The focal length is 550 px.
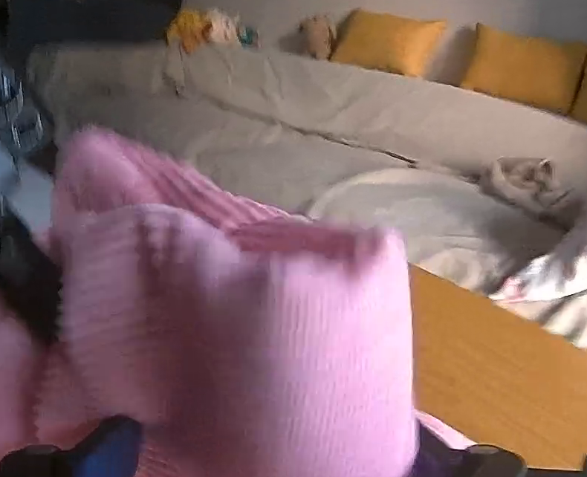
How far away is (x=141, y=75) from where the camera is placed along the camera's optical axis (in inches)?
97.80

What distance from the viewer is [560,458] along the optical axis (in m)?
0.277

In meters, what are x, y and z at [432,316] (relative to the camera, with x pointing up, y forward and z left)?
(-0.061, 0.438, -0.114)

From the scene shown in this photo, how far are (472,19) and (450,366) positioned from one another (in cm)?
163.3

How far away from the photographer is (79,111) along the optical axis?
2.096 meters

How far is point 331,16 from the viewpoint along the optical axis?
2.060 meters

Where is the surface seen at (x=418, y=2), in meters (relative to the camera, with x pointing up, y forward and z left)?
(0.845, 1.817, -0.450)

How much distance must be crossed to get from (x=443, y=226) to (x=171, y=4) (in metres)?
2.249

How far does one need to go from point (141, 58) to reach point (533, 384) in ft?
8.143

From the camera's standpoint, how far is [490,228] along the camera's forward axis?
0.992 metres

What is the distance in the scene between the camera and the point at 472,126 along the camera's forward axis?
141.2 cm

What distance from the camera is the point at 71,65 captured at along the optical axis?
2.319m

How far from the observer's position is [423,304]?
46.1cm

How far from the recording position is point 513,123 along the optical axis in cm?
134.6

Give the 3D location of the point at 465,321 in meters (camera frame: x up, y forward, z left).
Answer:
(-0.066, 0.435, -0.141)
